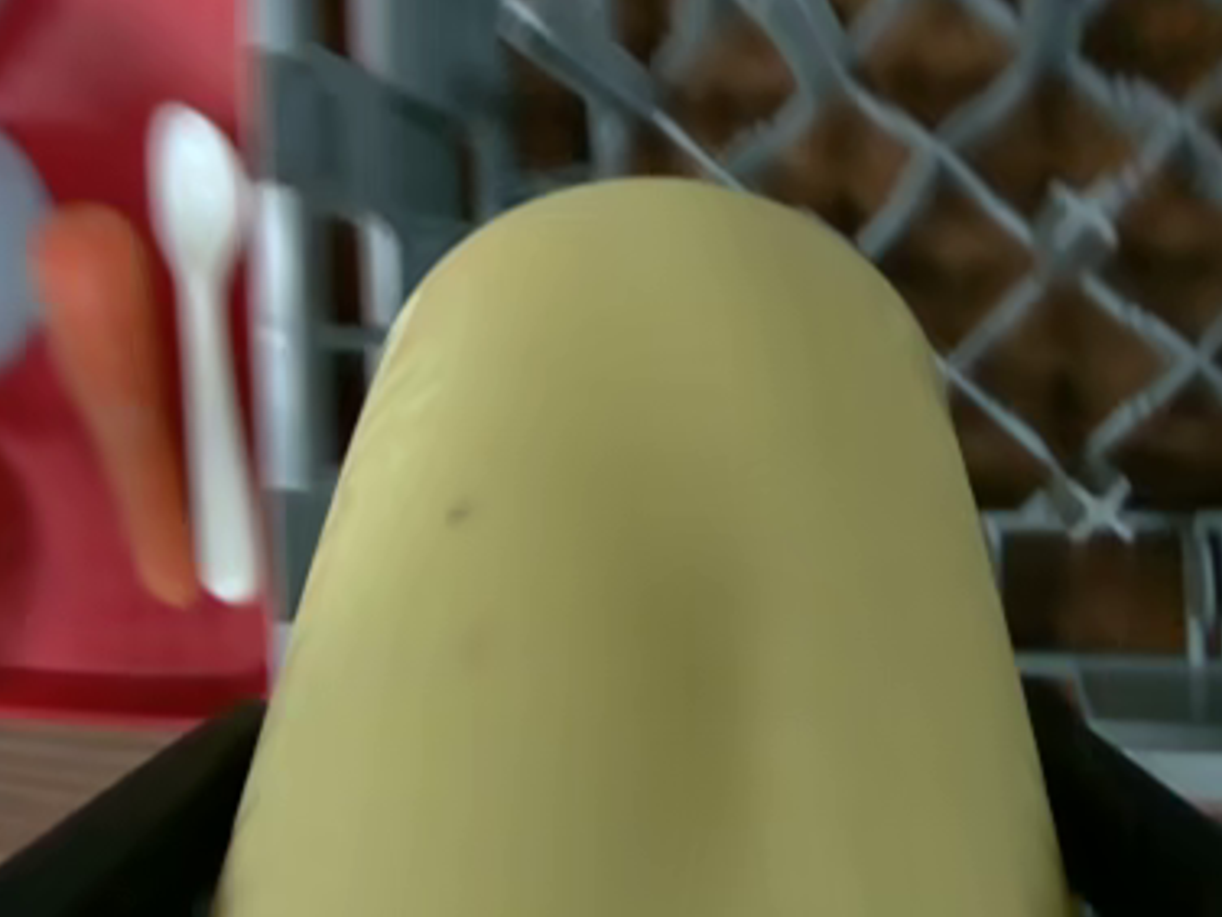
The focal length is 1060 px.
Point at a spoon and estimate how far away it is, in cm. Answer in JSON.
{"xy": [199, 177], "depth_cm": 33.7}
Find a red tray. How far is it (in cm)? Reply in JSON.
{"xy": [105, 40], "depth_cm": 36.3}
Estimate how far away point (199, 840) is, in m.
0.07
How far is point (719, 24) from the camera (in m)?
0.29
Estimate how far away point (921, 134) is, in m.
0.27
